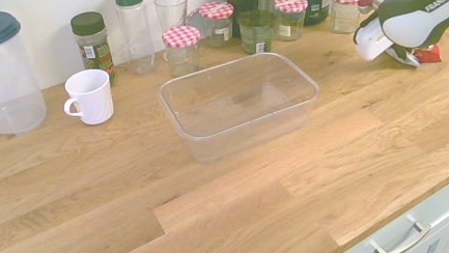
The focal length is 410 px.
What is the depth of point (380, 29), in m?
0.75
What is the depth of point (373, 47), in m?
0.77
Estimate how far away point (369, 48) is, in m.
0.77
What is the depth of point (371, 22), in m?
0.74
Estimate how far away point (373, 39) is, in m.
0.76
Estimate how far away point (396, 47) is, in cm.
82.0
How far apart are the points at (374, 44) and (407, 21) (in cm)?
19.7
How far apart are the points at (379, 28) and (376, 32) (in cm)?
0.8
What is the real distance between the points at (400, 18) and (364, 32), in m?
0.18
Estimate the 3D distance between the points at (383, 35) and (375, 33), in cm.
2.8
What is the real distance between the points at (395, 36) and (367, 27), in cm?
15.0
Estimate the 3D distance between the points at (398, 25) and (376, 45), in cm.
19.1
